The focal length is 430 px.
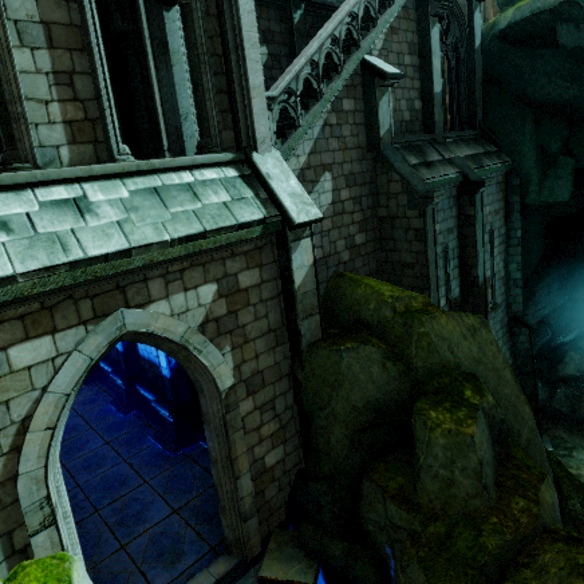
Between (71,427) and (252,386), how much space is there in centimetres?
848

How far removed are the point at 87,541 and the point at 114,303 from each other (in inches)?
242

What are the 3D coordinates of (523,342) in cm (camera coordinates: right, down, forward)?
(924, 193, 1828)

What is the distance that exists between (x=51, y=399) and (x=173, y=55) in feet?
25.3

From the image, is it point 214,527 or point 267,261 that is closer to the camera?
point 267,261

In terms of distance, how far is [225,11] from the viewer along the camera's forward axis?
7272 mm

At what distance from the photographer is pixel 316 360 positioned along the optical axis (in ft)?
27.7

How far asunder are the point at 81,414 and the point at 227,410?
8.91m

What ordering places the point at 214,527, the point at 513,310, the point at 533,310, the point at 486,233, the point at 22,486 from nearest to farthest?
the point at 22,486, the point at 214,527, the point at 486,233, the point at 513,310, the point at 533,310

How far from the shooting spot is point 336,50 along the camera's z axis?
34.5 feet

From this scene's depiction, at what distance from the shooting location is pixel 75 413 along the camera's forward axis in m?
14.2

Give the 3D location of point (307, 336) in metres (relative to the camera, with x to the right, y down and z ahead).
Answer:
(0.26, 0.84, 8.53)

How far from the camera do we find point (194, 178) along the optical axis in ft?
23.4

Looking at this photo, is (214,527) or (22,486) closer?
(22,486)

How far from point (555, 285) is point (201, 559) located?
2143cm

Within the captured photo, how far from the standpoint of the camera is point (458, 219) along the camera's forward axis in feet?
46.2

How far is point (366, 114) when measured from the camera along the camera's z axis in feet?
38.4

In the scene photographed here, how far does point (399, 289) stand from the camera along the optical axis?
883 cm

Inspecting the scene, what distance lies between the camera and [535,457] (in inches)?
336

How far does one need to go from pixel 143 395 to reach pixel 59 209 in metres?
9.53

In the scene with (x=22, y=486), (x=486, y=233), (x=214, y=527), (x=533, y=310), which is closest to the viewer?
(x=22, y=486)

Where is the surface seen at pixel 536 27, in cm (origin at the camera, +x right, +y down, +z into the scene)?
(712, -779, 1248)

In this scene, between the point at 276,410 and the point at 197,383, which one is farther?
the point at 276,410
